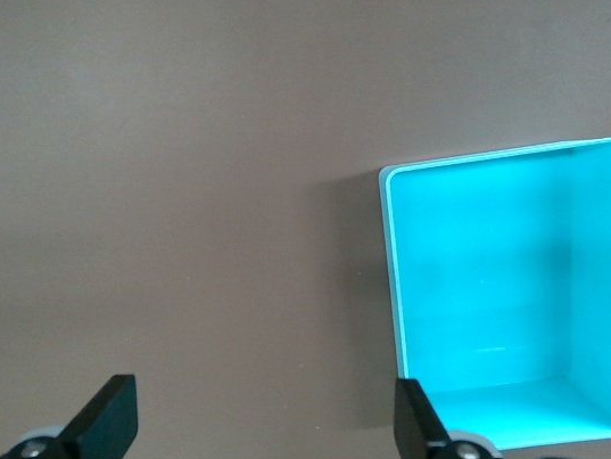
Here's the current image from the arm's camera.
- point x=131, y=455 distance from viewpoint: 0.594 m
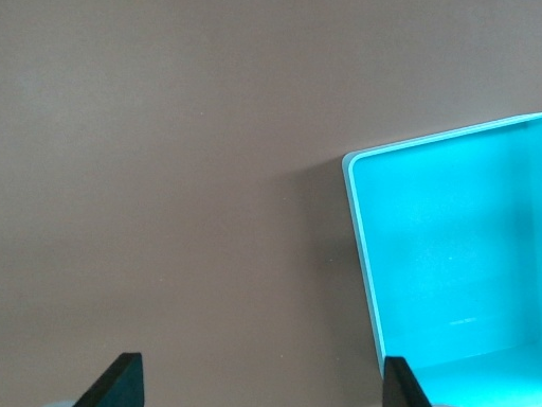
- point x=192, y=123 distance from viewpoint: 0.468 m
